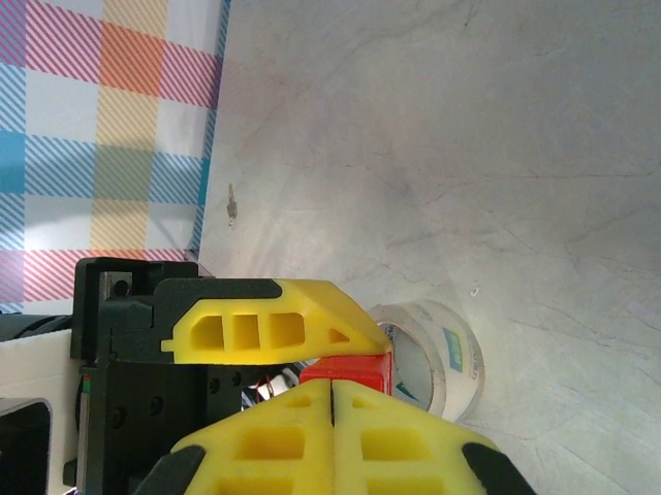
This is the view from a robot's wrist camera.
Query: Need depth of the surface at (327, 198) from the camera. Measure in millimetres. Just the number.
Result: 439
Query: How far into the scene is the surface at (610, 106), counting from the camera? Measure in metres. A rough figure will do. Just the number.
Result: 0.24
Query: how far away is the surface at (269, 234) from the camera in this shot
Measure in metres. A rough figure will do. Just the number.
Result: 0.53
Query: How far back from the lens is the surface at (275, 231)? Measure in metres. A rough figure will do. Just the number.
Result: 0.52
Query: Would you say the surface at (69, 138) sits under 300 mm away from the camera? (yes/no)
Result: No
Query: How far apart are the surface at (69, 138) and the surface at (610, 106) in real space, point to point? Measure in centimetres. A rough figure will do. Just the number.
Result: 67
